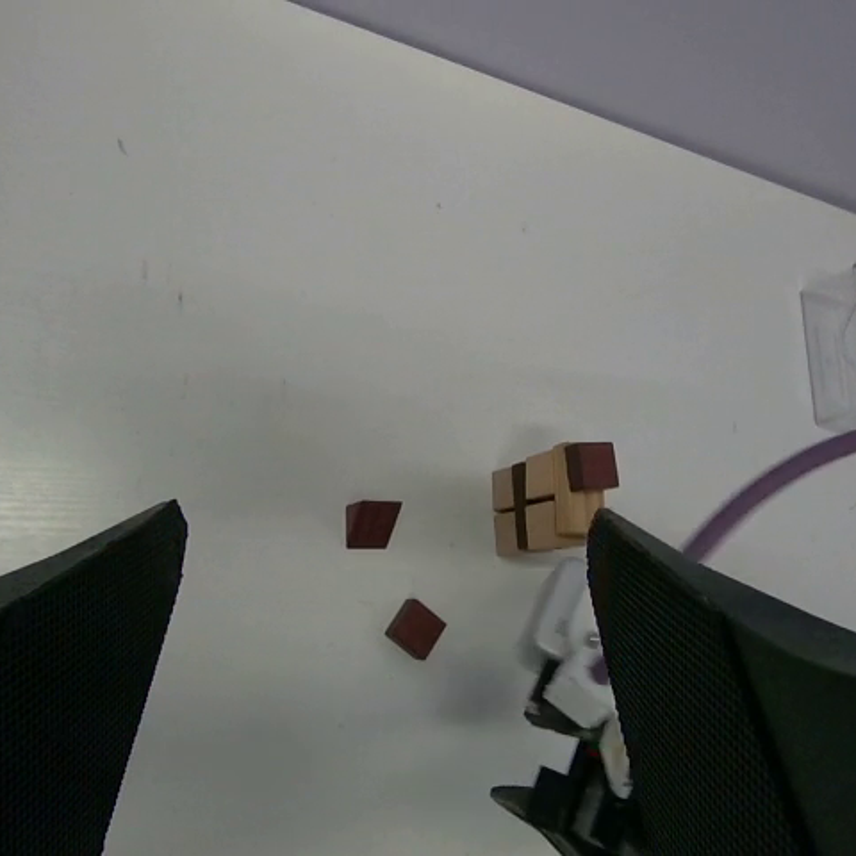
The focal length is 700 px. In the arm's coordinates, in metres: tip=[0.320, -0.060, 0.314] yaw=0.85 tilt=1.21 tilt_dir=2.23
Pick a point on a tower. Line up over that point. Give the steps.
Tower: pixel (555, 496)
Where the gripper would land: (179, 590)
Offset right in the image ≈ 0.219 m
Offset up in the image ≈ 0.063 m
Image right, in the arm's axes = (cos(yaw), sin(yaw)) = (cos(0.85), sin(0.85)) = (0.660, 0.751)
Image up, in the arm's axes = (-sin(yaw), cos(yaw)) = (-0.751, 0.660)
Move = offset right × image right + offset up × image up = 0.219 × (0.660, 0.751) + 0.063 × (-0.751, 0.660) = (0.097, 0.206) m
New position = tip + move = (0.320, -0.060) + (0.097, 0.206) = (0.417, 0.146) m
Length of the move = √(0.097² + 0.206²) = 0.228 m
Lined up before moving (within 0.02 m)? 0.228 ≥ 0.02, so no
